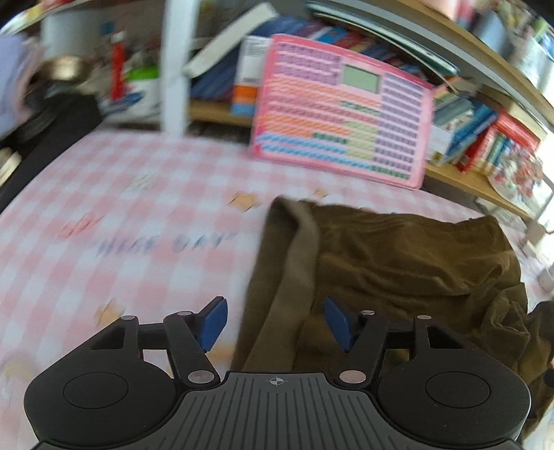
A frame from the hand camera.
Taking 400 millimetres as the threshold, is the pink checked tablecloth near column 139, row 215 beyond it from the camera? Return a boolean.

False

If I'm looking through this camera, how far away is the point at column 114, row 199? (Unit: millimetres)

Its depth is about 270 millimetres.

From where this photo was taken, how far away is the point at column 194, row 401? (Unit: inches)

1.9 inches from the camera.

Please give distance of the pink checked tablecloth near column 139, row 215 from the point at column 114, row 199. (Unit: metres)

Roughly 0.052 metres.

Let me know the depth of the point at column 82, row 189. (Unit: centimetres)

I'd say 27.0 centimetres.

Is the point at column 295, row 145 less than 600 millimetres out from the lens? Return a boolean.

True

